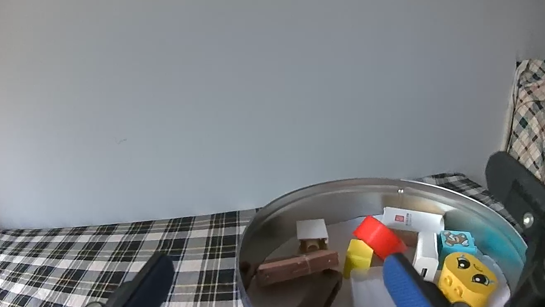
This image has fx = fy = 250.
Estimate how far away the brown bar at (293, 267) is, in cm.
21.2
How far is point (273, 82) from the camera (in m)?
0.340
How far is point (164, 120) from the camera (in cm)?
33.4
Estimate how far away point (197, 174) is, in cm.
36.8
